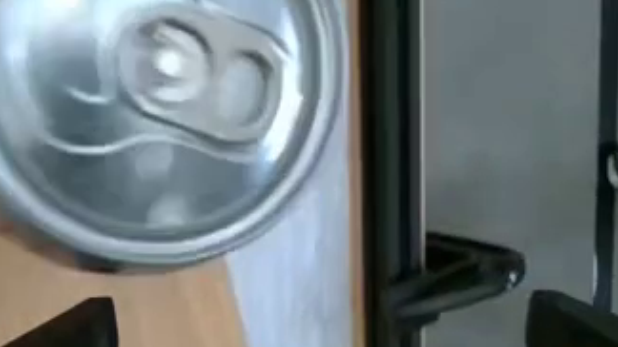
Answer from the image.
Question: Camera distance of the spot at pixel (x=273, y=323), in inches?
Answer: ~11.0 inches

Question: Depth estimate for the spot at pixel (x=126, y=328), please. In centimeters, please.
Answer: ~20.4 centimeters

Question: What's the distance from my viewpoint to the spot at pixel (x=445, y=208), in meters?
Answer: ~1.473 meters

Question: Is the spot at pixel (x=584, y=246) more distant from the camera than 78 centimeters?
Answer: yes

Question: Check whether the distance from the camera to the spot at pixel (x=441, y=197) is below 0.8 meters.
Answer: no

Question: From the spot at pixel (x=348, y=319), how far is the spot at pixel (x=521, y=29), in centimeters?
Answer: ~139.5 centimeters

